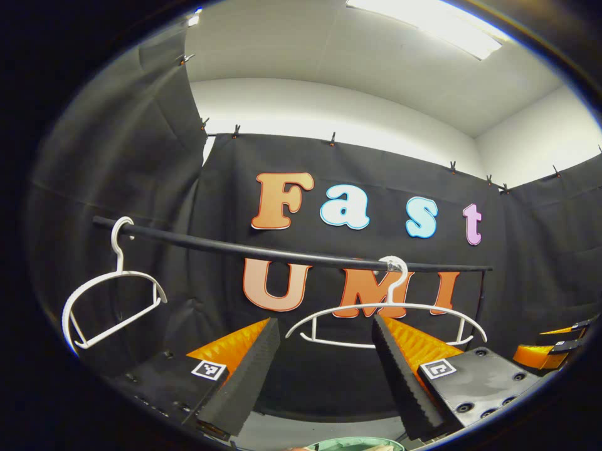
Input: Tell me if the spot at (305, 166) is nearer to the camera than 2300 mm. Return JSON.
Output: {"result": true}
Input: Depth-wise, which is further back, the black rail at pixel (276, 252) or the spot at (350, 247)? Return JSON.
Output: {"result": "spot at (350, 247)"}
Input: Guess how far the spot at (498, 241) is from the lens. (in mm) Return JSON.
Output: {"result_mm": 801}
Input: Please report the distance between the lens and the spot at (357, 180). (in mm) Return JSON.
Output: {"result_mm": 1003}
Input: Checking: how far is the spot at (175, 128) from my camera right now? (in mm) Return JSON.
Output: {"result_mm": 730}
